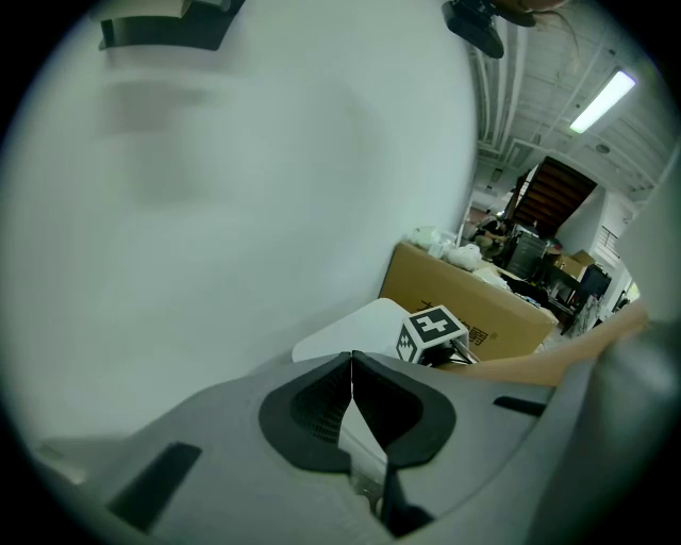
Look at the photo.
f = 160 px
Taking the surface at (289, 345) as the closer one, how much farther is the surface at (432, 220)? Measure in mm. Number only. 652
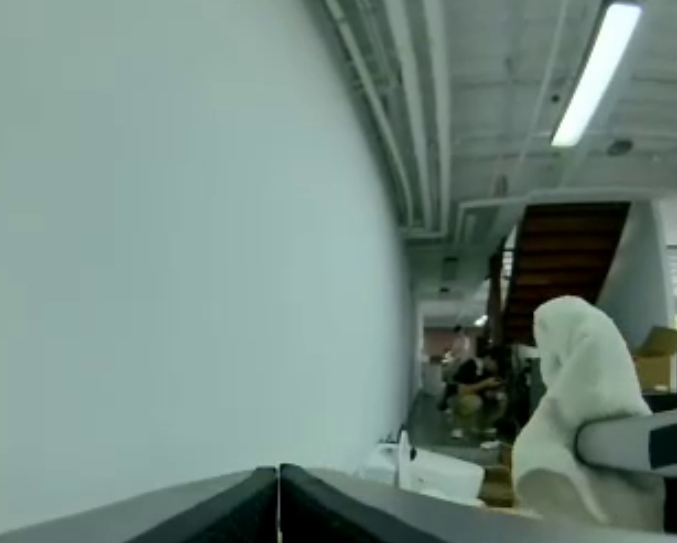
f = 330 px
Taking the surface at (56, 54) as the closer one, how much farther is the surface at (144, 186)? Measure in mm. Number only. 134
